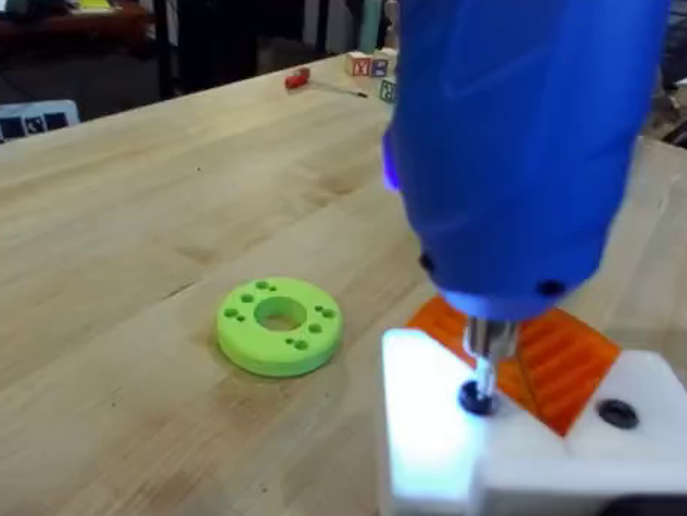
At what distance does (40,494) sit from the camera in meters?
0.28

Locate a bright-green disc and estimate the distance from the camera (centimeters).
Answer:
(279, 322), 40.4 centimeters

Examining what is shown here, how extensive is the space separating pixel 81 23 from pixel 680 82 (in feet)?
5.23

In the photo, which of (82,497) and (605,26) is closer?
(605,26)

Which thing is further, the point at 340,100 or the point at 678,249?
the point at 340,100

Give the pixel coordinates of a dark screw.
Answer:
[474,400]

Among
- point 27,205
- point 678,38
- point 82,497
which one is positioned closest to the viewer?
point 82,497

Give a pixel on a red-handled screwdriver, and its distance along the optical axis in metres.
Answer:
(306, 76), 0.856 metres

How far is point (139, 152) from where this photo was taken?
603mm

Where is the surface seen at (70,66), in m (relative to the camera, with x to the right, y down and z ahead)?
(-1.496, -1.050, 3.033)

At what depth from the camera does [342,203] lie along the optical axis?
56.5 centimetres

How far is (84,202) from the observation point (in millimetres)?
511

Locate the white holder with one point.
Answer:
[540, 433]

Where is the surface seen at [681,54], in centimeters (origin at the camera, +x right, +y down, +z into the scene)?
(105.5, -63.4, 167.6)

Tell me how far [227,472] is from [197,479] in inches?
0.64

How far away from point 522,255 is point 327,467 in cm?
25.4

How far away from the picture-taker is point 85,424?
1.051 ft

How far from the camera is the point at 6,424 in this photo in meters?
0.32

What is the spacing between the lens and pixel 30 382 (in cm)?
34.0

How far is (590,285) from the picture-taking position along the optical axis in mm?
496

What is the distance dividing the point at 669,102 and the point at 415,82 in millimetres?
1657
